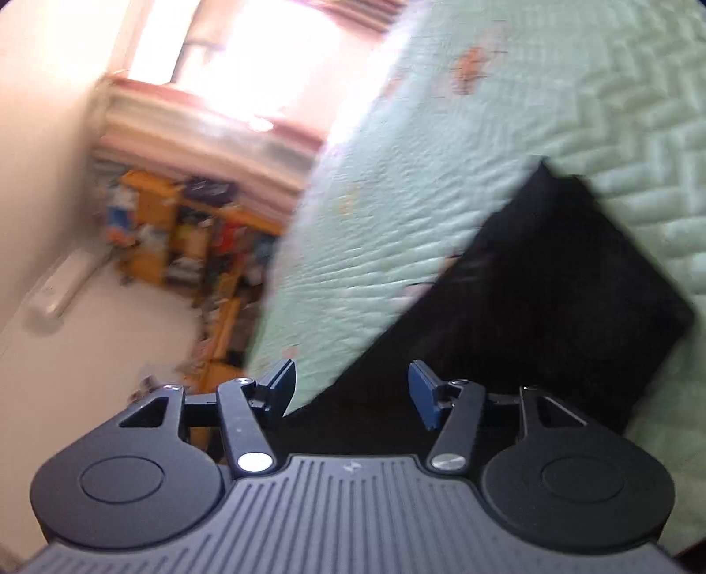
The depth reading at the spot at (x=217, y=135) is 2.2 metres.
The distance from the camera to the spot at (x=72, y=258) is 2.2 metres.
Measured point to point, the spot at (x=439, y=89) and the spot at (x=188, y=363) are 2.2 metres apart.
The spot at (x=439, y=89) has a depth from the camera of 0.4 metres.
